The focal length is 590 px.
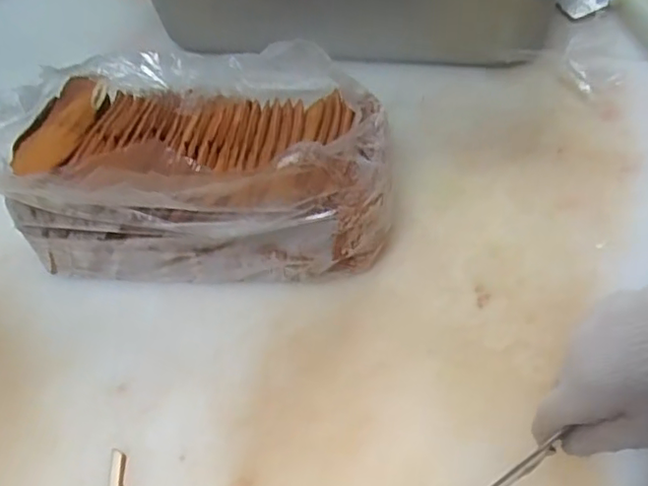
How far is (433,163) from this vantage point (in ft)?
2.04

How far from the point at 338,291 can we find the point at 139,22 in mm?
495

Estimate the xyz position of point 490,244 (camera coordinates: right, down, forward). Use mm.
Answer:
(156, 2, 545)

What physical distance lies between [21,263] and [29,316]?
0.07 metres

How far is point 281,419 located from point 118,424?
132 millimetres

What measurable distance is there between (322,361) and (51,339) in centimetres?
24.7

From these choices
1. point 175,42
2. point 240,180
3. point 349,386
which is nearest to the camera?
point 240,180

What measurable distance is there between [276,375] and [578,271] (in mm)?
280

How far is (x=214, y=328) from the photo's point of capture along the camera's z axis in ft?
1.75

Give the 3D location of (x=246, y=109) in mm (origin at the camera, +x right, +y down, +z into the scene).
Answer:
(-66, -115, 542)

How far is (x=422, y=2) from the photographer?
0.66m

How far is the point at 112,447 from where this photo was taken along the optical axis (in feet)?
1.55

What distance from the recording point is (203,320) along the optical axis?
0.54m

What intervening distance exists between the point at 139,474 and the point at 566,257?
402 millimetres

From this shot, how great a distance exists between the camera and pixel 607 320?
0.32 metres

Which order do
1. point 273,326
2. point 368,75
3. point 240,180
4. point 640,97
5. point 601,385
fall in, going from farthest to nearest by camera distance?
1. point 368,75
2. point 640,97
3. point 273,326
4. point 240,180
5. point 601,385

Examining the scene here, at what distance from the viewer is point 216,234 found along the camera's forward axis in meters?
0.48

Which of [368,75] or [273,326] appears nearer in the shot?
[273,326]

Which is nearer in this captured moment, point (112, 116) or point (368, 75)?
point (112, 116)

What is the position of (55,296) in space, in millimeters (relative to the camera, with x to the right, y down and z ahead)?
(-248, 51, 578)

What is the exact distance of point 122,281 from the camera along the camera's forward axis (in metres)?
0.57

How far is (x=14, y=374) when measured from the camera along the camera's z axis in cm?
53.2
